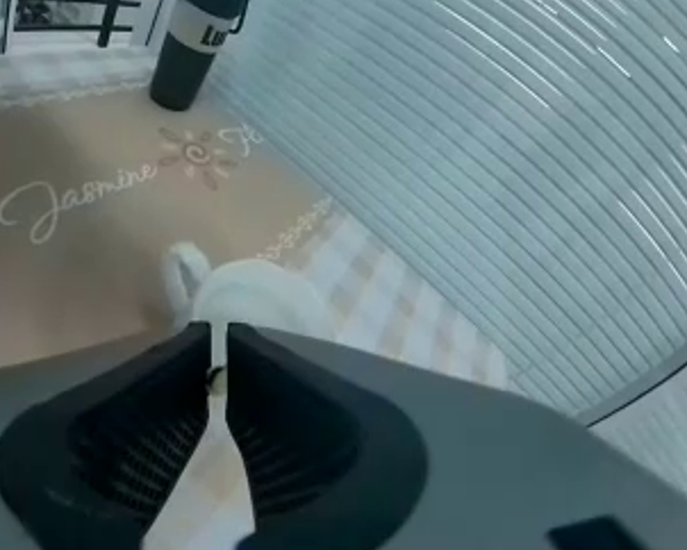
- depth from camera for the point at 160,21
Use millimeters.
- about 476 millimeters
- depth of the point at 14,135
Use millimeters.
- about 214 millimeters
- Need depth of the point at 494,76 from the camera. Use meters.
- about 0.404 meters
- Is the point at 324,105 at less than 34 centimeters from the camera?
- no
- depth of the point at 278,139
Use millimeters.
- about 538 millimeters
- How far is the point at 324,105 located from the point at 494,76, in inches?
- about 9.6 inches
